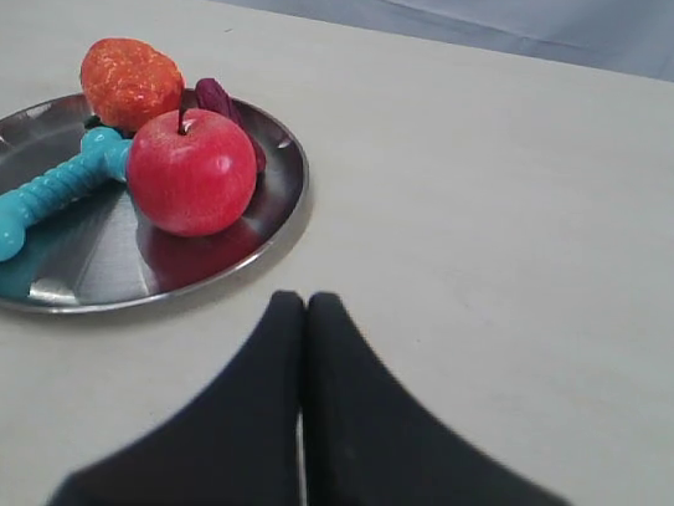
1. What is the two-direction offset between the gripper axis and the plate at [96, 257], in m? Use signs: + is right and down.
(-0.122, 0.107)
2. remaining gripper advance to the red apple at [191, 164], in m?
0.245
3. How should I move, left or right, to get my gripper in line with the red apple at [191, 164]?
left
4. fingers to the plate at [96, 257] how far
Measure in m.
0.296
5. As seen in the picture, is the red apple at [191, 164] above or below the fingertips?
above
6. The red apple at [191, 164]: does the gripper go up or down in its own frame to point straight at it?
down
